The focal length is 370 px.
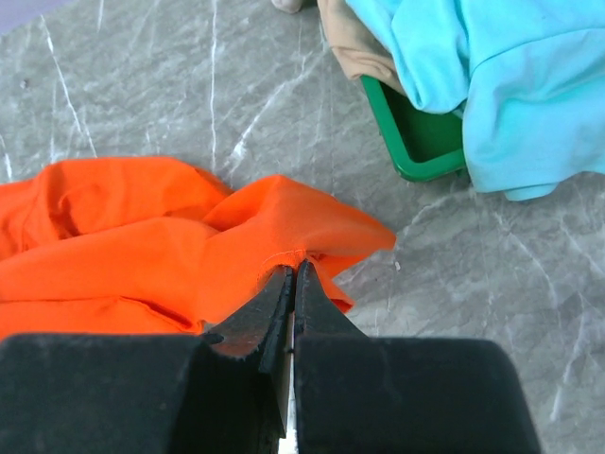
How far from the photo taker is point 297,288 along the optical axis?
0.115m

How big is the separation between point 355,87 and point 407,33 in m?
0.105

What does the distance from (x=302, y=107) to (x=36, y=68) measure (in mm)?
340

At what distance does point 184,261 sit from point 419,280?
19.1 cm

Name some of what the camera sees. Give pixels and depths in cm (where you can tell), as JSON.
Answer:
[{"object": "teal shirt", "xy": [510, 76], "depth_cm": 23.7}, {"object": "green bin", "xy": [406, 142]}, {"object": "orange t-shirt", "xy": [123, 246], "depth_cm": 31.1}]

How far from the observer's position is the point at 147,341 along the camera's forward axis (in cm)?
3.4

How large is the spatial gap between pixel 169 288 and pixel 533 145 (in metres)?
0.287

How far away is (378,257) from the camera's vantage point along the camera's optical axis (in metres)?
0.318

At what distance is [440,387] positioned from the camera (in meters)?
0.031

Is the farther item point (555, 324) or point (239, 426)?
point (555, 324)

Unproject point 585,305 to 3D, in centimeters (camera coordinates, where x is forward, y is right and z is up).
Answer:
(27.9, 20.9, -6.1)

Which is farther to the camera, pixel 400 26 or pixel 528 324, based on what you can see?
pixel 528 324

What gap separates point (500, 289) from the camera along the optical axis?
0.963 feet

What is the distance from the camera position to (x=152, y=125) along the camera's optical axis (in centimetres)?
39.1

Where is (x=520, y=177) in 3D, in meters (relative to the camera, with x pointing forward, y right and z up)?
(0.228, 0.130, 0.029)

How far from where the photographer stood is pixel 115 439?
0.028 meters

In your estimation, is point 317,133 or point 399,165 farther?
point 317,133

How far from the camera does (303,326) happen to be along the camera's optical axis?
0.084 m
